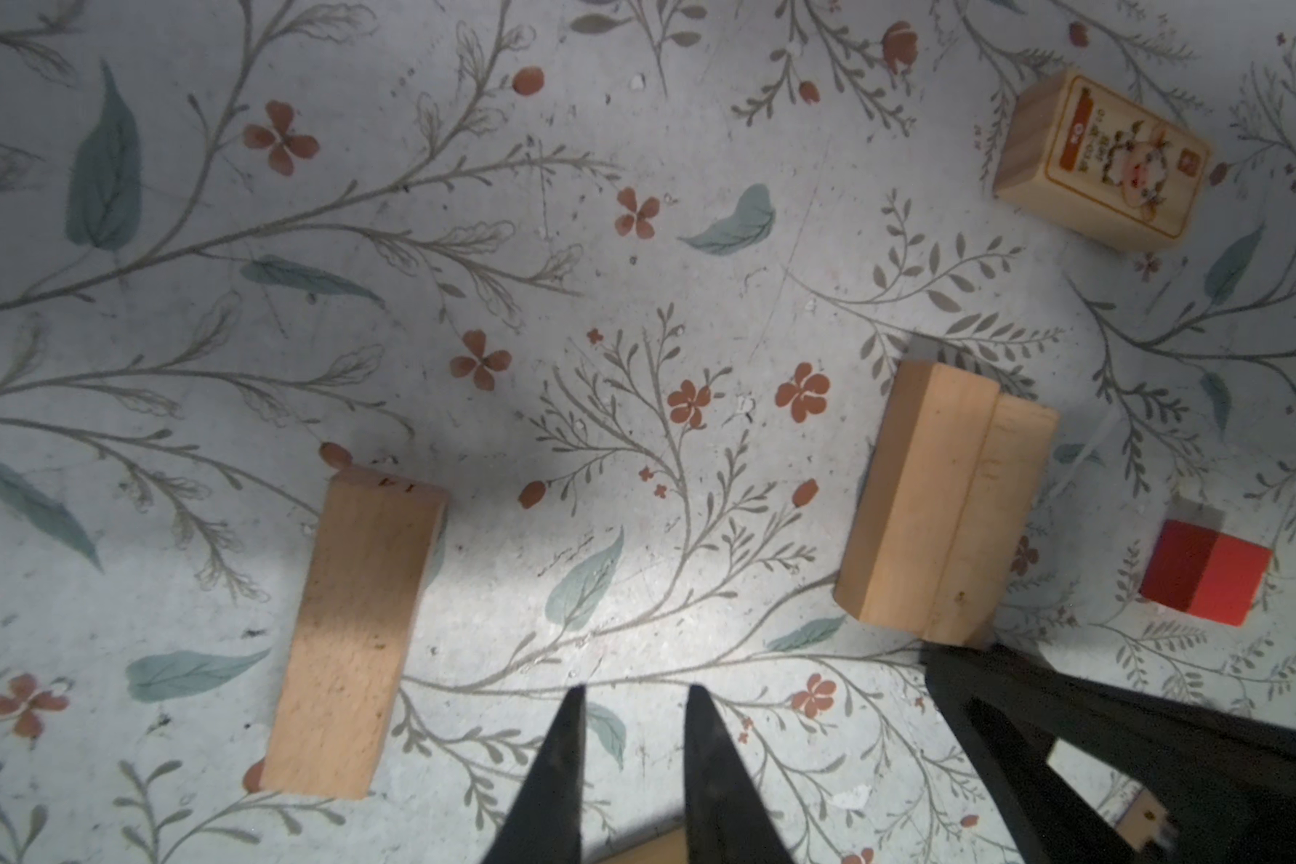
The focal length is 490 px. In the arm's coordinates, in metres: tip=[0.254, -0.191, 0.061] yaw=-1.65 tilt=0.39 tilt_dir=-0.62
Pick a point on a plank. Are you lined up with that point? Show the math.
Plank: at (379, 522)
Spot straight below the gripper: (592, 598)
Offset right in the image ≈ -0.051 m
Offset up in the image ≈ 0.029 m
Image right, in the arm's axes = (cos(yaw), sin(yaw)) = (cos(-1.65), sin(-1.65)) = (-0.079, -0.997)
Image up, in the arm's axes = (-sin(yaw), cos(yaw)) = (0.997, -0.079)
Move = offset right · image right + offset up · image up = -0.051 · (-0.079, -0.997) + 0.029 · (0.997, -0.079) = (0.033, 0.049) m
Goal = tip + move = (0.254, -0.191) + (0.033, 0.049) = (0.287, -0.142) m
Length of the move = √(0.033² + 0.049²) = 0.059 m
Lined up (within 0.02 m)? 0.059 ≥ 0.02, so no
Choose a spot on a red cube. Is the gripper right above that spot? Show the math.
Red cube: at (1208, 567)
Spot straight below the gripper: (592, 598)
Offset right in the image ≈ 0.218 m
Offset up in the image ≈ -0.004 m
Image right, in the arm's axes = (cos(yaw), sin(yaw)) = (cos(-1.65), sin(-1.65)) = (-0.079, -0.997)
Image up, in the arm's axes = (-sin(yaw), cos(yaw)) = (0.997, -0.079)
Move = offset right · image right + offset up · image up = 0.218 · (-0.079, -0.997) + (-0.004) · (0.997, -0.079) = (-0.021, -0.217) m
Goal = tip + move = (0.254, -0.191) + (-0.021, -0.217) = (0.233, -0.408) m
Length of the move = √((-0.021)² + (-0.217)²) = 0.218 m
Lined up (within 0.02 m)? 0.218 ≥ 0.02, so no
